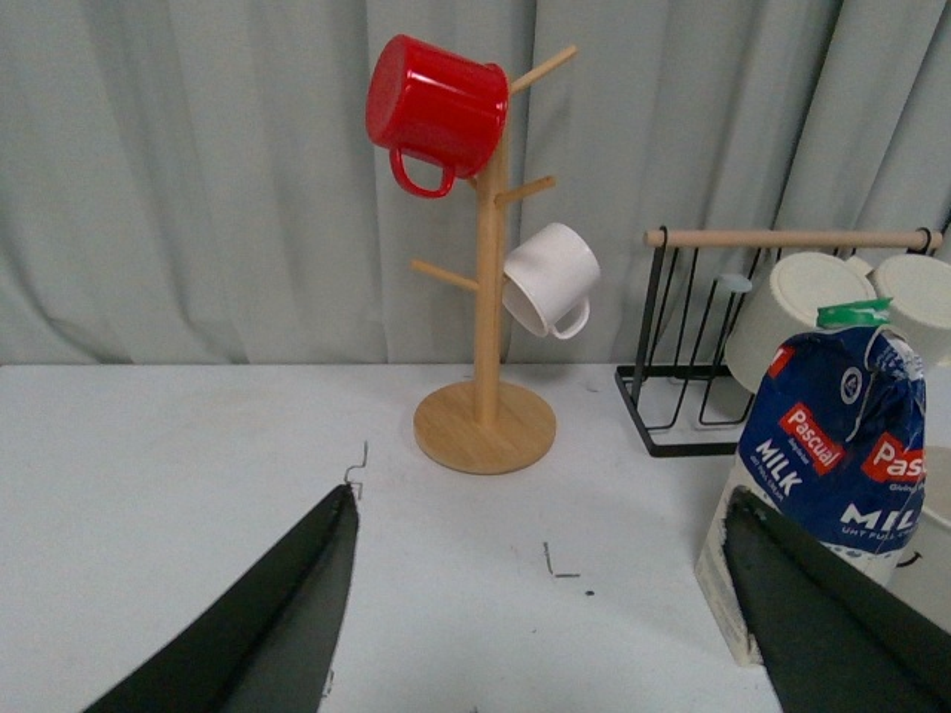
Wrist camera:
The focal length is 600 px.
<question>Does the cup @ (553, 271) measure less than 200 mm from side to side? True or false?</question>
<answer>true</answer>
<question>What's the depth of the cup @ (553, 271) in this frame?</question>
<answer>18.3 in</answer>
